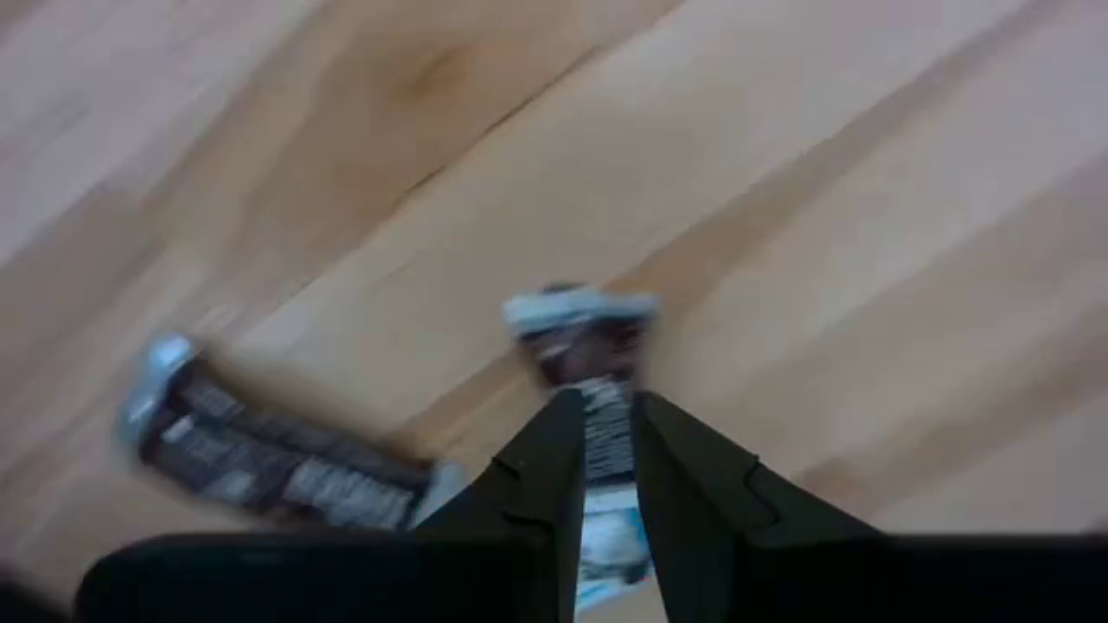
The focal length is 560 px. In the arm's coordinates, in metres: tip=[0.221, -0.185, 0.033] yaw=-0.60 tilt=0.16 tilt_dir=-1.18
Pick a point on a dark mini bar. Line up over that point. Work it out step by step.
Dark mini bar: at (582, 353)
Spot straight below the gripper: (587, 351)
Error right in the picture ≈ 0.000 m
Error up in the picture ≈ -0.001 m
Picture right, in the arm's axes = (cos(yaw), sin(yaw)) = (cos(-0.60), sin(-0.60)) = (0.825, -0.565)
Picture up, in the arm's axes = (-sin(yaw), cos(yaw)) = (0.565, 0.825)
Move = error right * picture right + error up * picture up = 0.000 * (0.825, -0.565) + (-0.001) * (0.565, 0.825) = (-0.001, -0.001) m
New position = tip + move = (0.221, -0.185) + (-0.001, -0.001) = (0.220, -0.186) m
Length of the move = sqrt((-0.001)^2 + (-0.001)^2) = 0.001 m
Lined up before moving (within 0.02 m)? 0.001 < 0.02, so yes
